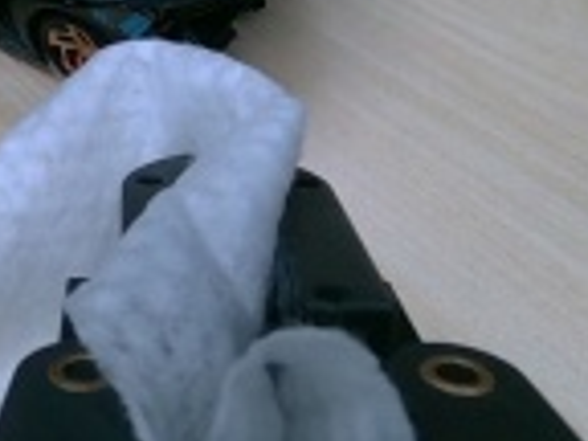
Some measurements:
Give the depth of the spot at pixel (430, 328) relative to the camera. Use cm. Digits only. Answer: 16.2
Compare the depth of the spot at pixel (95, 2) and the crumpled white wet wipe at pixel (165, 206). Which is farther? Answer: spot at pixel (95, 2)
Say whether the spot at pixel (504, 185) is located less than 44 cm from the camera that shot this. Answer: Yep
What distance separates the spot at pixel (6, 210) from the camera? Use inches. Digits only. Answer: 3.9
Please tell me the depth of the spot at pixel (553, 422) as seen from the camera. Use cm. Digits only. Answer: 7.1
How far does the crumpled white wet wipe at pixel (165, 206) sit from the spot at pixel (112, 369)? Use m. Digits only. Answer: 0.023
